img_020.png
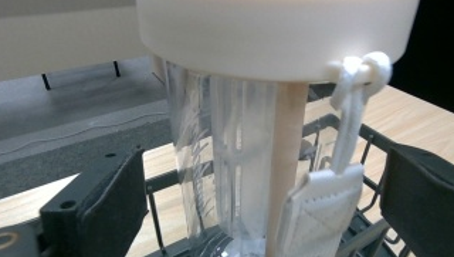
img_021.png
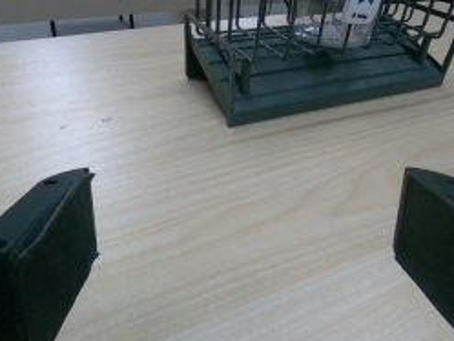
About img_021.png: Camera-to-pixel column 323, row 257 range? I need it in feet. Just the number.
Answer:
0.7
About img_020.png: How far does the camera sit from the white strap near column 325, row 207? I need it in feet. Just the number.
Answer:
0.3
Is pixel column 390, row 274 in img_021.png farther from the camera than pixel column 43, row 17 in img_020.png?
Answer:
No.
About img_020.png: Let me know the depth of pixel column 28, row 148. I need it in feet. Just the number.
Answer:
4.7
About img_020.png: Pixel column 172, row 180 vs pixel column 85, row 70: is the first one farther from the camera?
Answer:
No.
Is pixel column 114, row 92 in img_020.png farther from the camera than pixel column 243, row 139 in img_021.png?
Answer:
Yes.
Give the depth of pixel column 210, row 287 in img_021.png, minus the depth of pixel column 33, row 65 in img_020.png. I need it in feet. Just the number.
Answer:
-3.8
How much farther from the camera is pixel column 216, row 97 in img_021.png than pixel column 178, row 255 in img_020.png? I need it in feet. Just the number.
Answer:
0.4
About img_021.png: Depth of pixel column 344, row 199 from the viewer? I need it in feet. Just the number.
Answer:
0.8
